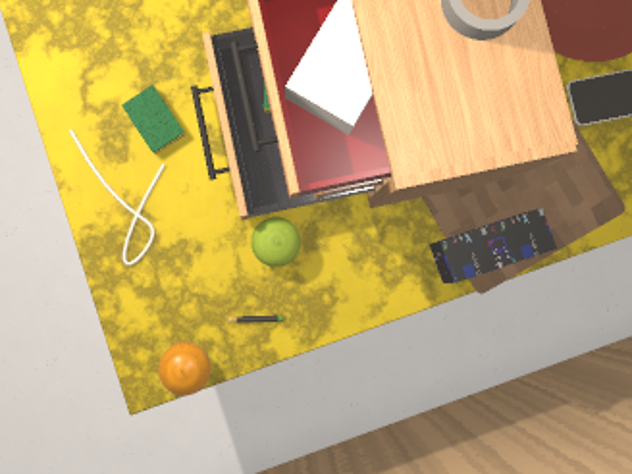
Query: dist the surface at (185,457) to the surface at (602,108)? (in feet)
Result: 4.1 ft
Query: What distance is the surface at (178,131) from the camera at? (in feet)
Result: 4.7 ft
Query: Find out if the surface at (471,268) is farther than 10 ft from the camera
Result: no
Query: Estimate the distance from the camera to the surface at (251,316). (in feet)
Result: 4.8 ft
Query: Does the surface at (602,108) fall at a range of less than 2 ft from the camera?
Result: no
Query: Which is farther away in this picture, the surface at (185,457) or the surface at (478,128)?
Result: the surface at (185,457)
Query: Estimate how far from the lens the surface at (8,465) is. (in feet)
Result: 7.1 ft
